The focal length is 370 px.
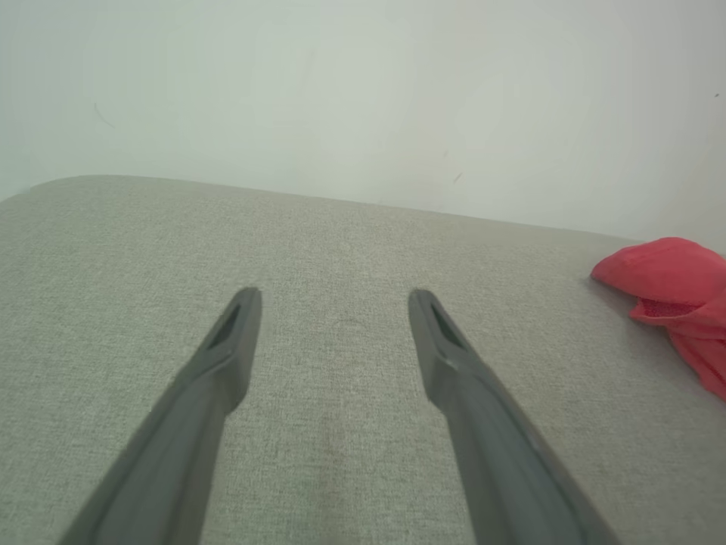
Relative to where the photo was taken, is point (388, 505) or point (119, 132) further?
point (119, 132)

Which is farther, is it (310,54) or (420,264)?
(310,54)

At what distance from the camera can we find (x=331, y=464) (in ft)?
0.57

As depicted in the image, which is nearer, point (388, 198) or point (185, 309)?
point (185, 309)

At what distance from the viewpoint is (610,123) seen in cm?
64.0

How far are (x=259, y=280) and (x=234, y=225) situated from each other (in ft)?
0.32

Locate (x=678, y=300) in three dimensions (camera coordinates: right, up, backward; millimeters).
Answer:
(234, -21, -290)

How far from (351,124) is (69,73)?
431mm

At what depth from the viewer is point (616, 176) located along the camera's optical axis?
68.9 centimetres

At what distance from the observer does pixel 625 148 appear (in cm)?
66.5

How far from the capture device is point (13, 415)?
0.16 m

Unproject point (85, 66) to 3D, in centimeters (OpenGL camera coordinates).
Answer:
(-40.8, 30.6, -49.7)

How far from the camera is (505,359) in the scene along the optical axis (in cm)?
25.3

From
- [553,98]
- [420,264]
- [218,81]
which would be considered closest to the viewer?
[420,264]

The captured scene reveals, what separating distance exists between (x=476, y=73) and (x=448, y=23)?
0.08m

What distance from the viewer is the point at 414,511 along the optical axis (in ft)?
0.55

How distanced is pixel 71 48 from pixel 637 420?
2.503 ft

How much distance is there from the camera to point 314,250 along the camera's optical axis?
12.72 inches

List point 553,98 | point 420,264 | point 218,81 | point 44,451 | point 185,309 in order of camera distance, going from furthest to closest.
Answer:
point 553,98
point 218,81
point 420,264
point 185,309
point 44,451

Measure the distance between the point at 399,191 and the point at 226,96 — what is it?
31.8 cm

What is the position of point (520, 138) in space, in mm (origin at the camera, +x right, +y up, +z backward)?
(255, 219, -634)

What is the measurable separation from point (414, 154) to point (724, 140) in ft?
1.78

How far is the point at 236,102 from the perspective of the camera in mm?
553
